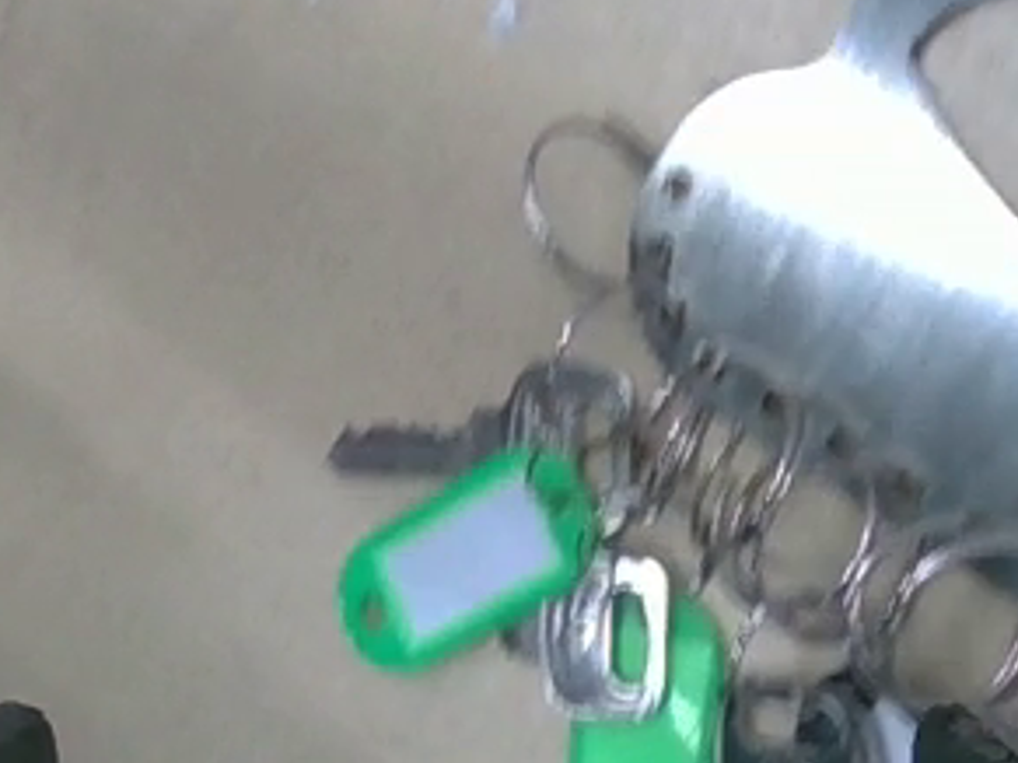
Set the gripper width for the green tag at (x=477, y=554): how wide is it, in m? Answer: 0.022 meters.
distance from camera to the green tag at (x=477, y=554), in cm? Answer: 22.0 centimeters.
